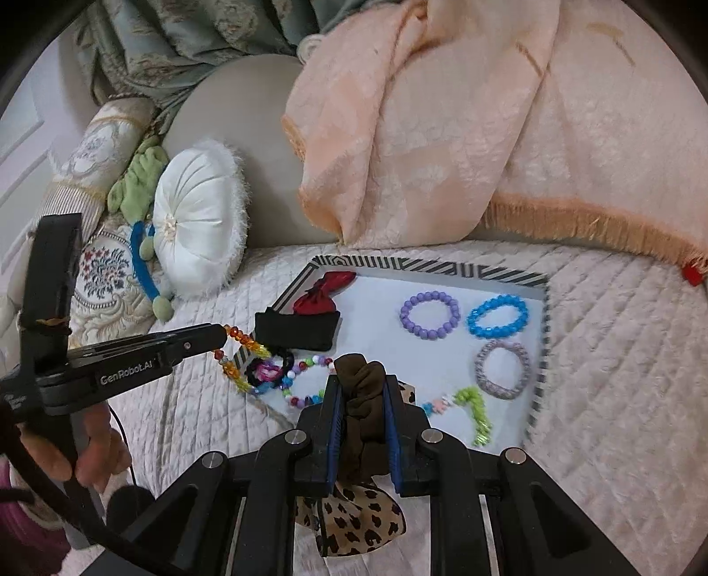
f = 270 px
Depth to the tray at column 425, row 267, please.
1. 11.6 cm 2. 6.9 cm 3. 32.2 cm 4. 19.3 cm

3.

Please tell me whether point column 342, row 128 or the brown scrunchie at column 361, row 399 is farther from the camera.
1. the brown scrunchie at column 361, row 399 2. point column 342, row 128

2.

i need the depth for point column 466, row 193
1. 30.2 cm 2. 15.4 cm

1.

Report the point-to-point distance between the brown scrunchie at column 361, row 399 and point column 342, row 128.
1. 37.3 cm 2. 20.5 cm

1.

